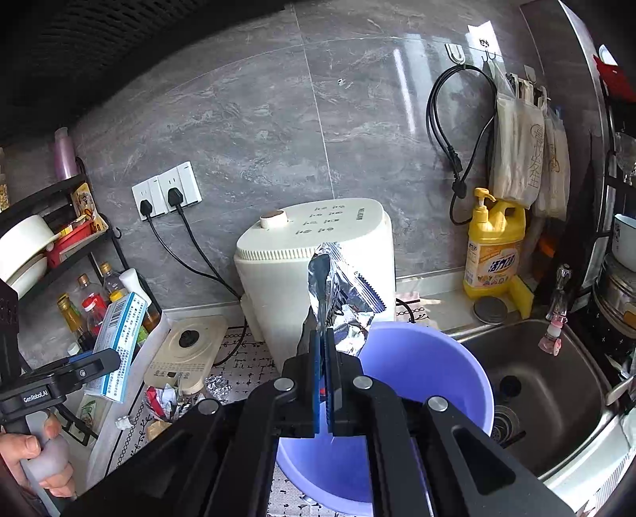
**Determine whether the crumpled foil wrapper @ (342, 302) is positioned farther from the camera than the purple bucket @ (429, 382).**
No.

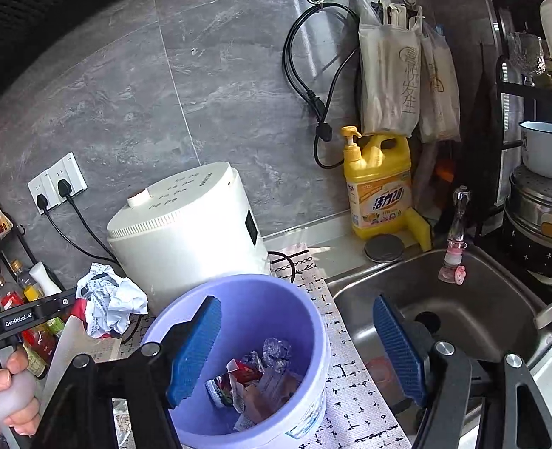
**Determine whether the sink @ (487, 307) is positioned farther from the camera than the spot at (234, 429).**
Yes.

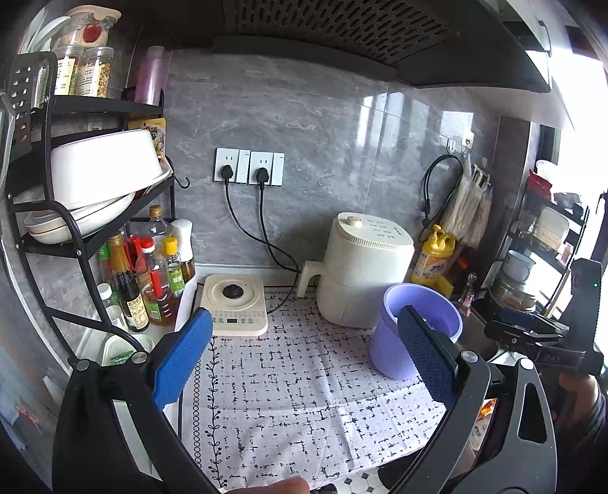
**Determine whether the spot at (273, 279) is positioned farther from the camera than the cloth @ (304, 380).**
Yes.

